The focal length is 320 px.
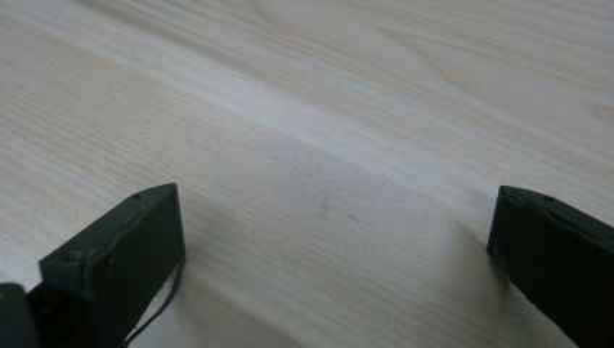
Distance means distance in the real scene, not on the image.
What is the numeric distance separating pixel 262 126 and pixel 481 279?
9.0 cm

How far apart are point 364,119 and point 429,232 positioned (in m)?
0.05

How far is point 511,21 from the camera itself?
146 mm

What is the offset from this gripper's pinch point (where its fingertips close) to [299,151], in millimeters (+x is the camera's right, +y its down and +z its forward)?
(-12, -15, 3)

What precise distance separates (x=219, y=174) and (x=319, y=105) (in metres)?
0.05

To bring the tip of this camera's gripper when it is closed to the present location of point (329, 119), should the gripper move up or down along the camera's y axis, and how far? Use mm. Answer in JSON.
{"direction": "up", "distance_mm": 27}

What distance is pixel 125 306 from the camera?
0.06 metres

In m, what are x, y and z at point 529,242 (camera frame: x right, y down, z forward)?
(0.051, 0.016, 0.071)

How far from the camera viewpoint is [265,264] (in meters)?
0.10

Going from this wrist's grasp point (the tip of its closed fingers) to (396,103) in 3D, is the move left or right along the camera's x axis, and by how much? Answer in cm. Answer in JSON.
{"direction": "right", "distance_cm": 2.7}

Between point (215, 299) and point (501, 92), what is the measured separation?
13.2cm

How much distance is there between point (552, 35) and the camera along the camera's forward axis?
14.1 cm

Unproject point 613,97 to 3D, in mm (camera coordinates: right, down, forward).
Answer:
(123, -30, 126)

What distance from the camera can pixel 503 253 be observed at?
89 mm

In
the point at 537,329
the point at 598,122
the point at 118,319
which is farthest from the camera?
the point at 598,122

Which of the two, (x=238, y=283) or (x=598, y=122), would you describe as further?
(x=598, y=122)

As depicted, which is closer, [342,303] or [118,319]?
[118,319]

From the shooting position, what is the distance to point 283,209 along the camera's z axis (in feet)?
0.35

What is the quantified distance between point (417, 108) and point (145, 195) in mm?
100

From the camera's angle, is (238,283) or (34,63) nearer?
(238,283)

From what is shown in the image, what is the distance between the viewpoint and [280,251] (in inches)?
3.92

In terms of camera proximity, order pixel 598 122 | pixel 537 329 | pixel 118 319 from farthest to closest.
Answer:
pixel 598 122 > pixel 537 329 > pixel 118 319

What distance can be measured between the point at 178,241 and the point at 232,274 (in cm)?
2.2

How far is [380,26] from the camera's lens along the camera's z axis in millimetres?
144

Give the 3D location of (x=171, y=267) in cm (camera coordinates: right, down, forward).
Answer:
(-3.4, 2.4, 8.0)

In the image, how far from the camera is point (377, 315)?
0.09m

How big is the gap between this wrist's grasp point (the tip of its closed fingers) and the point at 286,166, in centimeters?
1.9
